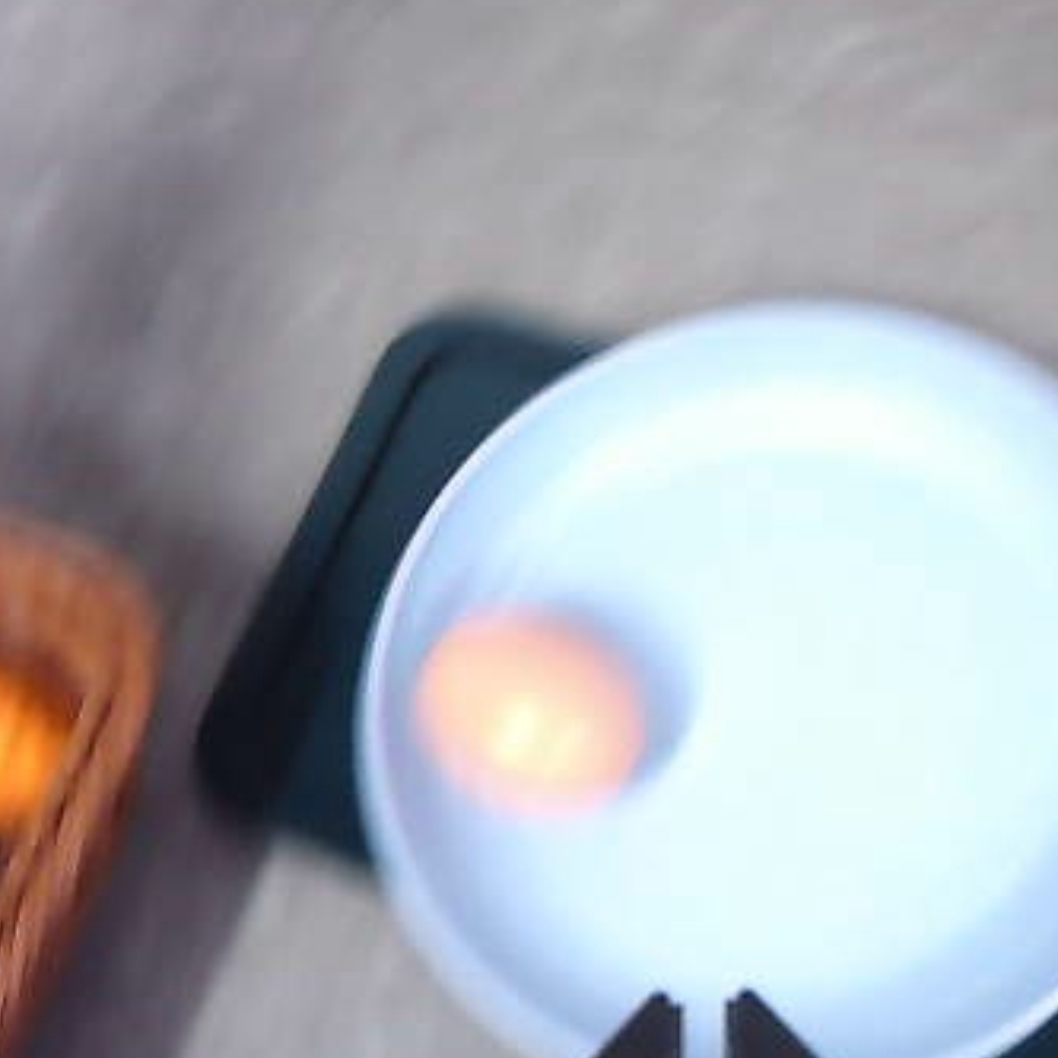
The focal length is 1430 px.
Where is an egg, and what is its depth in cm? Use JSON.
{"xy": [532, 716], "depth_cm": 33.1}
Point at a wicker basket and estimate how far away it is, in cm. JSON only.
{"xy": [39, 598], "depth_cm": 34.5}
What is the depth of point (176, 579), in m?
0.403
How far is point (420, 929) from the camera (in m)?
0.364
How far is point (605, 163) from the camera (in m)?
0.419
